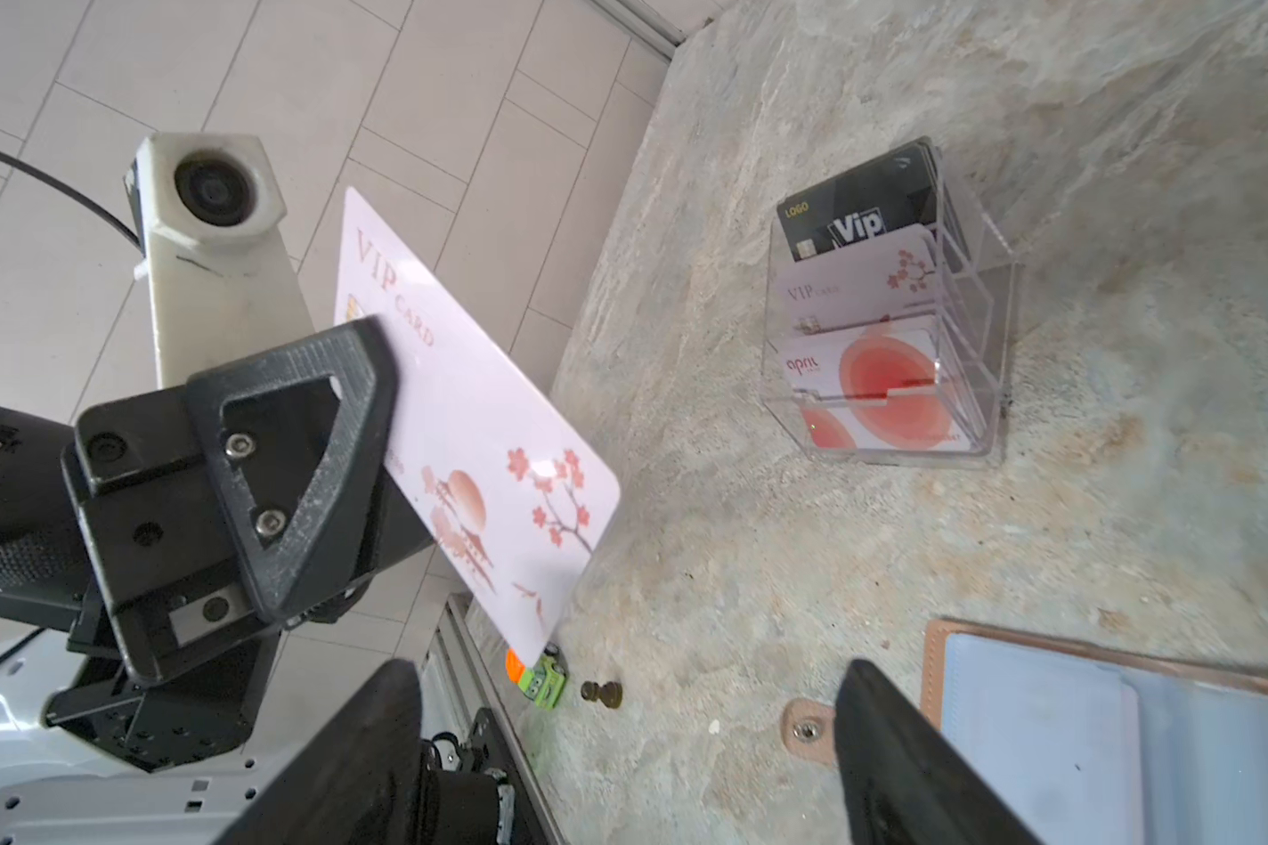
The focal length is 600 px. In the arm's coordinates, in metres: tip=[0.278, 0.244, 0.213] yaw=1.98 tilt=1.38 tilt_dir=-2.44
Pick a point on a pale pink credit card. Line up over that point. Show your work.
Pale pink credit card: pixel (475, 443)
Where the gripper would land: (1187, 819)
Gap right in the picture ~ -0.018 m
Gap up in the picture ~ 0.044 m
Picture right, in the arm's axes = (cos(yaw), sin(yaw)) = (cos(1.98), sin(1.98)) = (-0.398, 0.917)
Picture up, in the arm's axes = (-sin(yaw), cos(yaw)) = (-0.917, -0.398)
Move = gap right * picture right + gap up * picture up = -0.018 * (-0.398, 0.917) + 0.044 * (-0.917, -0.398) = (-0.033, -0.034) m
New position = tip + move = (0.278, 0.244) + (-0.033, -0.034) = (0.245, 0.210) m
Distance to move = sqrt((-0.033)**2 + (-0.034)**2) = 0.047 m
Lined up to begin with (within 0.02 m)? 0.047 >= 0.02, so no
